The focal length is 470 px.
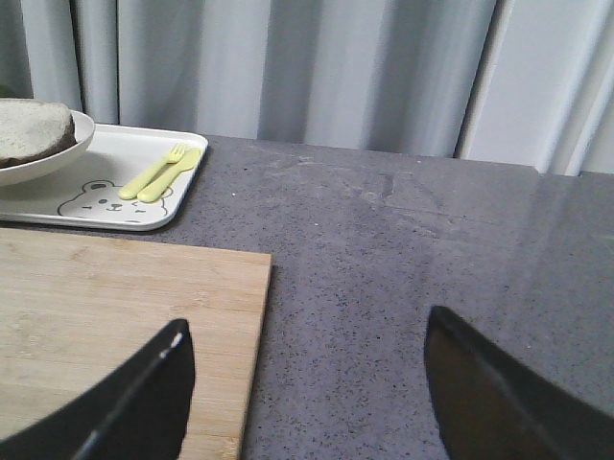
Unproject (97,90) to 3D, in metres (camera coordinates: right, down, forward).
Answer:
(-0.319, -0.198, 0.735)

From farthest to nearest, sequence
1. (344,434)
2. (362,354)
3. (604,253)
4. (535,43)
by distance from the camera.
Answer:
(535,43), (604,253), (362,354), (344,434)

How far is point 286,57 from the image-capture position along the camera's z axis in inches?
28.05

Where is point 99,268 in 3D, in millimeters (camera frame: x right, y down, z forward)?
(-179, 44, 415)

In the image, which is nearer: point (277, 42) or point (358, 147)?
point (277, 42)

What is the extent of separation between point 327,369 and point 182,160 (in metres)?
0.387

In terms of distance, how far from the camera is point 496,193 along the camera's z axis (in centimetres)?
67.0

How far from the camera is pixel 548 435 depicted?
0.207ft

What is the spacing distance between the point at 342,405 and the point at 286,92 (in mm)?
524

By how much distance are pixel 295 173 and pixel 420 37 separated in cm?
27.1

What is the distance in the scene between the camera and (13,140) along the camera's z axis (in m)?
0.521

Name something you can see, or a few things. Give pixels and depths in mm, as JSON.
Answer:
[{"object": "wooden cutting board", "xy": [106, 327], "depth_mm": 358}, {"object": "grey tabletop", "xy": [403, 248], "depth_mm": 521}]

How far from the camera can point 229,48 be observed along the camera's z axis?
721mm

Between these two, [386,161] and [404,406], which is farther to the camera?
[386,161]

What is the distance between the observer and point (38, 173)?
503 mm

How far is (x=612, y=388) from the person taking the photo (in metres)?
0.374

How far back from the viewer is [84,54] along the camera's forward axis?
712mm

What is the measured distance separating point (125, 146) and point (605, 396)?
62.5 cm
